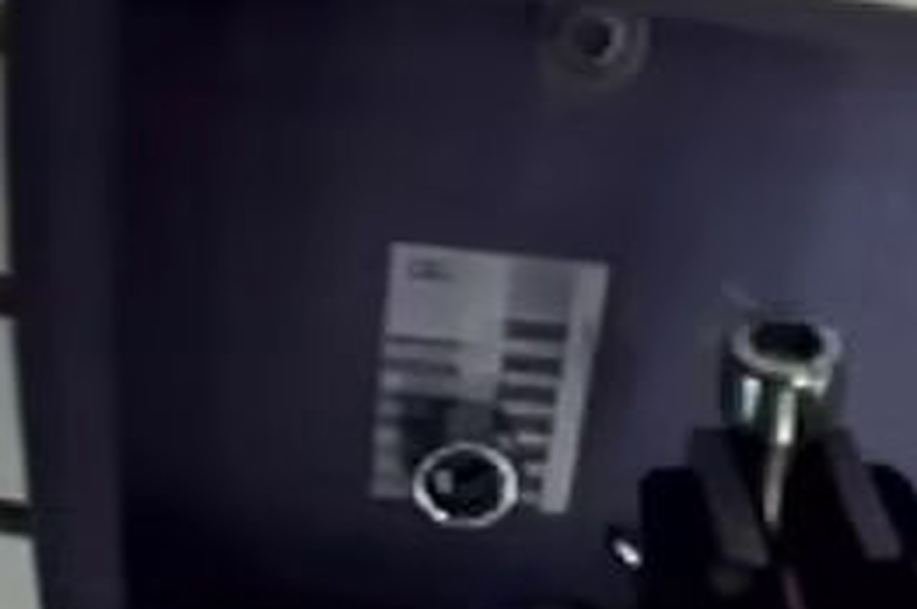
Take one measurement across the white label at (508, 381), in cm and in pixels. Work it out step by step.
True span ≈ 3.6 cm
Endpoints: (381, 367), (586, 390)
Span in pixels = √((586 − 381)² + (390 − 367)²) = 206 px
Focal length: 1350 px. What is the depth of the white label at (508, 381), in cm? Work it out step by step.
Depth = focal length × true span / span in pixels = 1350 × 3.6 / 206 = 23.6 cm
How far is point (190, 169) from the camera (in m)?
0.213
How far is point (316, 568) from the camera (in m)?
0.251
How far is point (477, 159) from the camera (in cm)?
21.3
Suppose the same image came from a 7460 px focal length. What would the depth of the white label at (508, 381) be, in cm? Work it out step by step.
Depth = focal length × true span / span in pixels = 7460 × 3.6 / 206 = 130.4 cm
